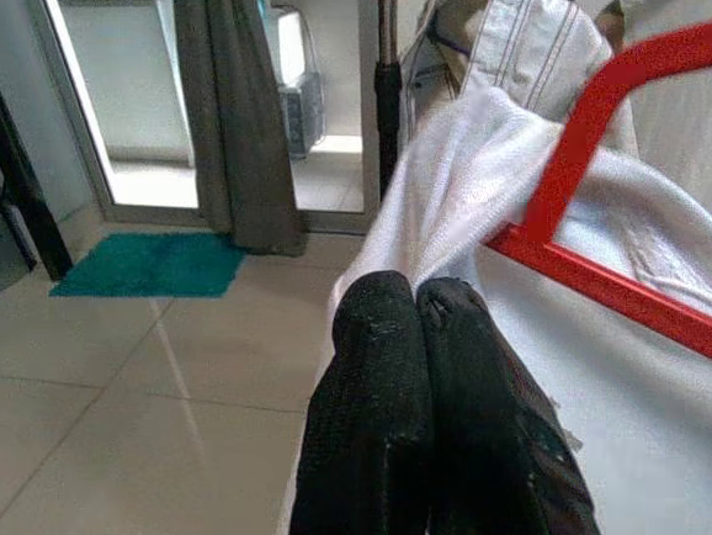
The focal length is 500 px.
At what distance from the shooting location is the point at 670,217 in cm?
10.8

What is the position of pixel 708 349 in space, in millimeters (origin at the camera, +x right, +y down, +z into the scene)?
(70, 16, 98)

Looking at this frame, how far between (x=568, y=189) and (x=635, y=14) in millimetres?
604

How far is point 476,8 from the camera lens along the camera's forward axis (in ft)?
1.753

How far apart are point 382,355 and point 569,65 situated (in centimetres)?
44.1

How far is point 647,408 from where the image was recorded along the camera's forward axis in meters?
0.110

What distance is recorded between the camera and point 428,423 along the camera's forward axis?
61 mm

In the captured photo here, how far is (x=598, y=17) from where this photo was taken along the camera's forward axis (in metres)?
0.603

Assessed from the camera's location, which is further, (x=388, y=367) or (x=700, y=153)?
(x=700, y=153)

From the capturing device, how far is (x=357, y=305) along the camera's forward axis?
0.082 meters

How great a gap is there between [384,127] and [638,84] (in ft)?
1.711

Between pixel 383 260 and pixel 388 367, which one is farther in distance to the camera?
pixel 383 260

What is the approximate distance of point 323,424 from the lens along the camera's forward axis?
0.065 metres

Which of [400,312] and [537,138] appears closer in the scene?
[400,312]

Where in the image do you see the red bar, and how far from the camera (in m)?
(615,101), 0.091 m

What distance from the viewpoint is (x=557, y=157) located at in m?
0.098

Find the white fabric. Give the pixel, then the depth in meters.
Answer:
(468, 174), 0.110 meters

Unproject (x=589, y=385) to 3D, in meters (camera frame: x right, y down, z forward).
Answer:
(0.055, 0.028, 0.117)

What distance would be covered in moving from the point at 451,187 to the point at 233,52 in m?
1.279
